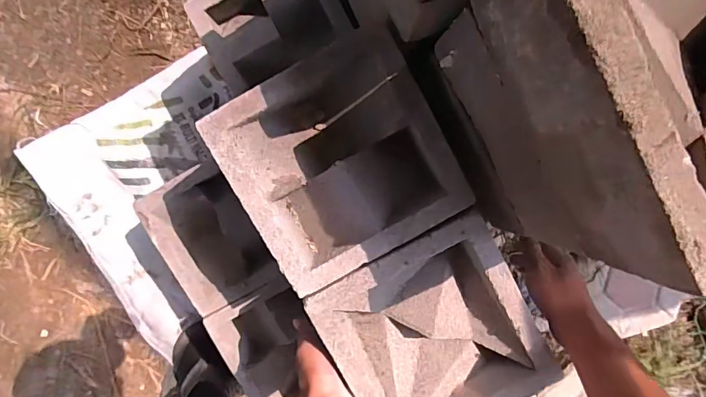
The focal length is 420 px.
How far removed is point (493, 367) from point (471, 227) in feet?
0.56

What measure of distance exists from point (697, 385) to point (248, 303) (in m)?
0.88

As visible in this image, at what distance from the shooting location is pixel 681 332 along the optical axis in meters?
0.81

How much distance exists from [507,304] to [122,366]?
0.78 meters

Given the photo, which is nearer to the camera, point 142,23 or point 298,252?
point 298,252

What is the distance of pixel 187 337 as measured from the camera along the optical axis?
2.710 ft

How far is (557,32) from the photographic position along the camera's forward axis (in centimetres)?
20.6

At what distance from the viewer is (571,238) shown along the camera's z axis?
0.30 metres

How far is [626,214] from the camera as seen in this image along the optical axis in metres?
0.23

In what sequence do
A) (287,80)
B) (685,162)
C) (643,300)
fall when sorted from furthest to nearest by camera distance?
1. (643,300)
2. (287,80)
3. (685,162)

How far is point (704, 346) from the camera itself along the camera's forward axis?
80.4 cm

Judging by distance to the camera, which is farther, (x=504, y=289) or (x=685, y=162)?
(x=504, y=289)

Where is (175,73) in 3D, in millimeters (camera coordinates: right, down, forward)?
(-339, -238, 791)

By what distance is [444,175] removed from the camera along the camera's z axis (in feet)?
1.32

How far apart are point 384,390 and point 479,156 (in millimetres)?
266

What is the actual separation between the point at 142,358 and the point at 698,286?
912 mm

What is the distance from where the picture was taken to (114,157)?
796 mm

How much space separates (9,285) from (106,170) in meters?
0.31

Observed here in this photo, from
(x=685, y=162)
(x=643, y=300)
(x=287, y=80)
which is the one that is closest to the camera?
(x=685, y=162)

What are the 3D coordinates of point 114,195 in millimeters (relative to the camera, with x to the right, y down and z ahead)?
(-466, -6, 811)

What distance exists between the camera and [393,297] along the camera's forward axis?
45.3 centimetres

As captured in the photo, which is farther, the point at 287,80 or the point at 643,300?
the point at 643,300

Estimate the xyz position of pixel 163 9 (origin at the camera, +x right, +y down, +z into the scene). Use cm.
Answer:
(-36.1, -36.0, 79.2)
